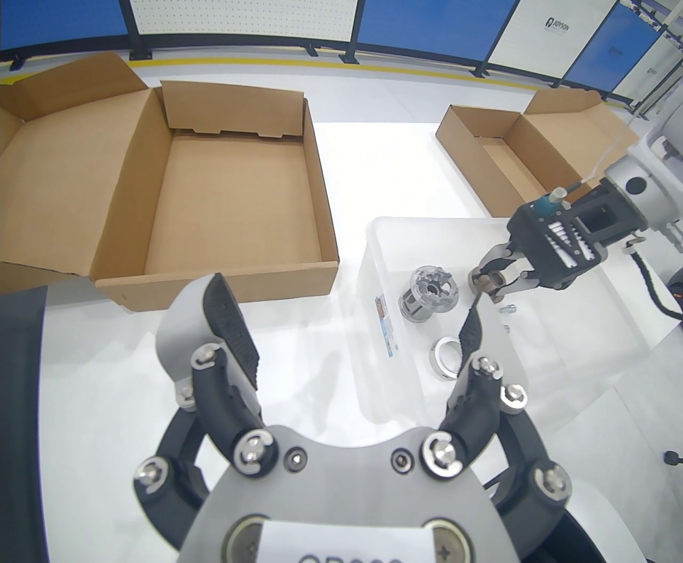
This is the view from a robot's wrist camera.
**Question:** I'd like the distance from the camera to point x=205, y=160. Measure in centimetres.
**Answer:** I'd estimate 38.5 centimetres.

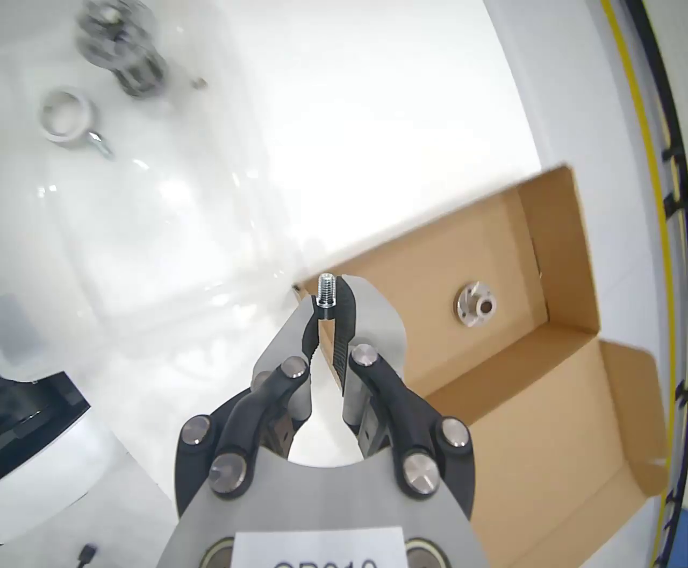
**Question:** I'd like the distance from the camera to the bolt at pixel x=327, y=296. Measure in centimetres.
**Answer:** I'd estimate 11.9 centimetres.

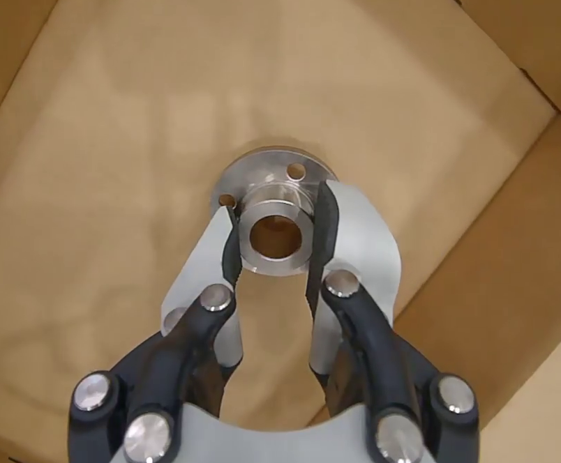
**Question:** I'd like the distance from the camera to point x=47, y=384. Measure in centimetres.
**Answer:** I'd estimate 17.6 centimetres.

